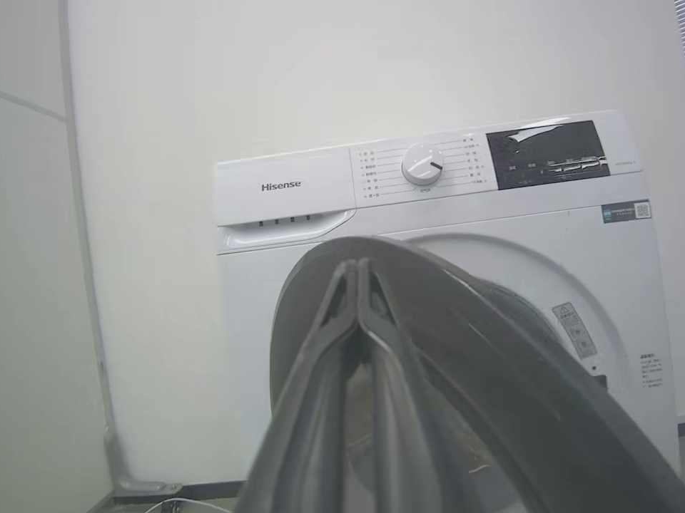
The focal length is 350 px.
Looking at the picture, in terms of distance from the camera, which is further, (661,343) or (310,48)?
(310,48)

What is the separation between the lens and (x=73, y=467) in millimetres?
1030

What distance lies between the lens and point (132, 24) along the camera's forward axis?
44.62 inches

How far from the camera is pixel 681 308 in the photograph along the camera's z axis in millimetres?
957

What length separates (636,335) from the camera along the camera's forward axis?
429 mm

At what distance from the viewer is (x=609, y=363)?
44.9cm

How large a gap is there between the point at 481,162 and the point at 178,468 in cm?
128.5

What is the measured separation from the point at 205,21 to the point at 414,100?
2.305 feet

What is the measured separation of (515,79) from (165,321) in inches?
51.68

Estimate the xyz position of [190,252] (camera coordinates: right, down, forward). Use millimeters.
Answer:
(-474, -12, 1133)

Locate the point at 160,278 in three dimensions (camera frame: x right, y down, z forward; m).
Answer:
(-0.572, 0.071, 1.148)

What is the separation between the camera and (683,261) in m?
0.95

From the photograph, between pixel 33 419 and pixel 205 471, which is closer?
pixel 33 419

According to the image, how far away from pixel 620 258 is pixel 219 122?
3.578ft

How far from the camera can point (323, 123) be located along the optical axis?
41.56 inches

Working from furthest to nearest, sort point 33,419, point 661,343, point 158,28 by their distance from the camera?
point 158,28, point 33,419, point 661,343

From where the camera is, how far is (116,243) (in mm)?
1163

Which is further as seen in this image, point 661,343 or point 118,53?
point 118,53

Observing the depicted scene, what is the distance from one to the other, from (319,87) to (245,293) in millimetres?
798

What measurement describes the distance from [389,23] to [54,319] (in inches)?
51.10

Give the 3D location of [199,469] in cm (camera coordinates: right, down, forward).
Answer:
(-45.5, 68.1, 115.2)

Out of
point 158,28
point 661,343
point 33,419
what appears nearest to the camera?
point 661,343

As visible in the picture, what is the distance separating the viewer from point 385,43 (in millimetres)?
1020
